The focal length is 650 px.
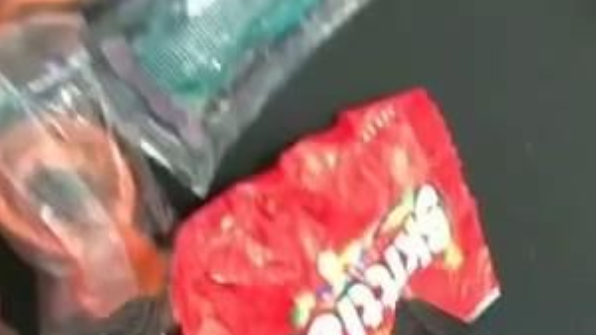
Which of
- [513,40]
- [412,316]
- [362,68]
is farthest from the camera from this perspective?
[513,40]

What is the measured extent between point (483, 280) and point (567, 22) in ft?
0.239

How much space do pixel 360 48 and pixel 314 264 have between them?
0.051 metres

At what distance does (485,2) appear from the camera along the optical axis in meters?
0.169

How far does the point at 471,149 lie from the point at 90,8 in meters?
0.101

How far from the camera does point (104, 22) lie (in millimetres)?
119

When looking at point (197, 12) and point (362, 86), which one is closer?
point (197, 12)

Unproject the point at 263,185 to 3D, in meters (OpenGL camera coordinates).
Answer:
(-0.008, -0.004, -0.134)

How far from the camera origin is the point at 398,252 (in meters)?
0.150

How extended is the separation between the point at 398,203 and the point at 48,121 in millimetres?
80

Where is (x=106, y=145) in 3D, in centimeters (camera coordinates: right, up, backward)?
(-3.6, 0.4, -11.8)

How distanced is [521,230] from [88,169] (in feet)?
0.395

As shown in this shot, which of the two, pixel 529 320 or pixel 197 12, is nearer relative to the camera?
pixel 197 12

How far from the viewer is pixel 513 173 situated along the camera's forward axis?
17.9 cm

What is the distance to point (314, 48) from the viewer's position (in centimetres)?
14.5

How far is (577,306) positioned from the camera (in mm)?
196

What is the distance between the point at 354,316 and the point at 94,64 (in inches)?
2.99

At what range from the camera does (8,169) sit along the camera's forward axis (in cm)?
10.9

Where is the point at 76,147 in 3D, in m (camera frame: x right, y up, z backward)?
(-0.041, 0.004, -0.115)

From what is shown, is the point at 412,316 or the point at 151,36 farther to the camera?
the point at 151,36

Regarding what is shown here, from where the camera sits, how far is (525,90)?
0.178m

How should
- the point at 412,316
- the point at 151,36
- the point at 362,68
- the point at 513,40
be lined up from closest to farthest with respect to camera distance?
the point at 412,316
the point at 151,36
the point at 362,68
the point at 513,40

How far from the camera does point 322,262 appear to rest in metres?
0.139
